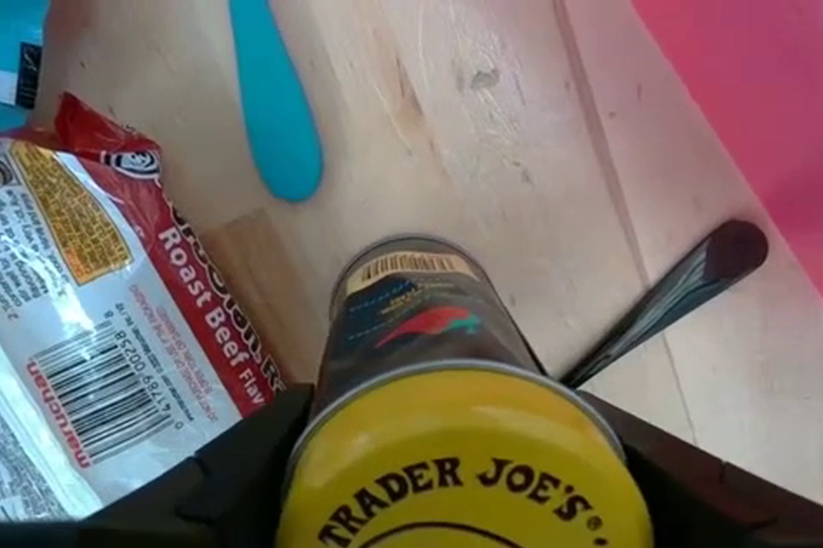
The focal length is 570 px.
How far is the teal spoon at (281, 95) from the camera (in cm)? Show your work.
Real size ≈ 1.7 cm
Endpoints: (242, 107), (304, 89)
Apparent size = sqrt((304 - 242)^2 + (107 - 89)^2) = 65 px
Distance from the camera = focal length * real size / apparent size = 570 * 1.7 / 65 = 14.9 cm
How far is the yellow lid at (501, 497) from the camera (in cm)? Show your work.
Real size ≈ 4.3 cm
Endpoints: (287, 497), (641, 497)
Apparent size = 641 - 287 = 354 px
Distance from the camera = focal length * real size / apparent size = 570 * 4.3 / 354 = 6.9 cm
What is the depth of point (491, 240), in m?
0.165
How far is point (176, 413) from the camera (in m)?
0.141
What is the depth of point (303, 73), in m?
0.153
